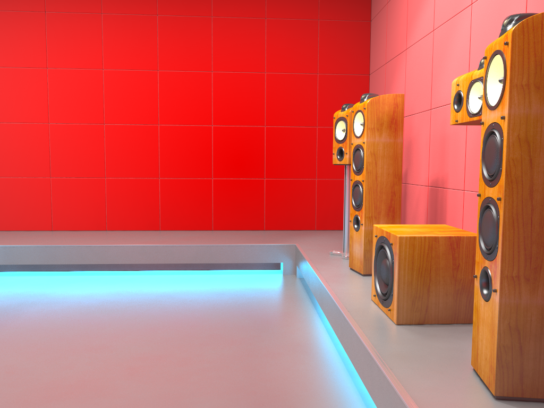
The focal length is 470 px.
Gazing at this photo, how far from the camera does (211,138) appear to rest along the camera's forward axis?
4.46 metres

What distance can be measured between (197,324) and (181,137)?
2.29 meters

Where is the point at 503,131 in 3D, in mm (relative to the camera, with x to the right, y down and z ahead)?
(613, -192, 1247)

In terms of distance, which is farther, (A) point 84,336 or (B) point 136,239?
(B) point 136,239

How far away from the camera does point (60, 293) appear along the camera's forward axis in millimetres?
3212

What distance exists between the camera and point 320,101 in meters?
4.50

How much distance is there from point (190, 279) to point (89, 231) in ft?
4.57

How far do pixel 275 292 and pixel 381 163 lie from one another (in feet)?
3.94

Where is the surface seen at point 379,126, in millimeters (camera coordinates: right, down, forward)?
(602, -438, 2651)

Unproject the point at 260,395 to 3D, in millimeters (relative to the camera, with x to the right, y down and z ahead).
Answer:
(-44, 737, 1813)

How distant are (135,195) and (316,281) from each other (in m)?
2.36

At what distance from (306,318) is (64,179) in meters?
2.86

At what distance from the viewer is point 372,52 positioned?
14.5 ft

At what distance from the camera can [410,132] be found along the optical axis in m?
3.43

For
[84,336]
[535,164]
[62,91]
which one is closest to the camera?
[535,164]

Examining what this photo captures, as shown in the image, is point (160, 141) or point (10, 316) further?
point (160, 141)

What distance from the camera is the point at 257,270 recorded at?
395 cm

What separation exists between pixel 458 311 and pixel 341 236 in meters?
2.33

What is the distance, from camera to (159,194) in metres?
4.47

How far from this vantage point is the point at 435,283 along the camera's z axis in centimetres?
188

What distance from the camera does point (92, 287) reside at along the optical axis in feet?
11.1

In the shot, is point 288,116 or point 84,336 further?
point 288,116

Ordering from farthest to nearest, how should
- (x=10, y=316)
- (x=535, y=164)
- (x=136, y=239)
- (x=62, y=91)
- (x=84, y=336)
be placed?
(x=62, y=91) > (x=136, y=239) > (x=10, y=316) > (x=84, y=336) > (x=535, y=164)
